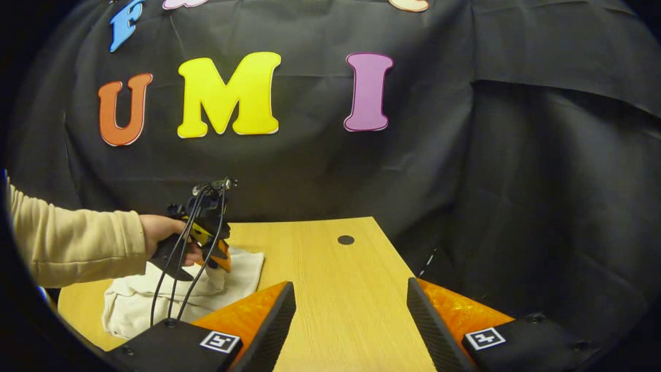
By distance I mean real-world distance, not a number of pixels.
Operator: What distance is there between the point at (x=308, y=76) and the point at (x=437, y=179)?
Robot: 68.5 cm
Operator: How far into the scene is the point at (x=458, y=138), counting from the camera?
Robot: Roughly 82.6 cm from the viewpoint.
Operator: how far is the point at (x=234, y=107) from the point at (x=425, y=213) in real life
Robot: My estimate is 90.5 cm.
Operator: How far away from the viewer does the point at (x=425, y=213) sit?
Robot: Its depth is about 95.8 cm.
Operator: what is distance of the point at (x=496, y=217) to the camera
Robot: It's about 66.3 cm away.
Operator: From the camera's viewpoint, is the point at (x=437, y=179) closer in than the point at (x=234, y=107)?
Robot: nope
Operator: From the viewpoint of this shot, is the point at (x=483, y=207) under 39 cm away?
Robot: nope
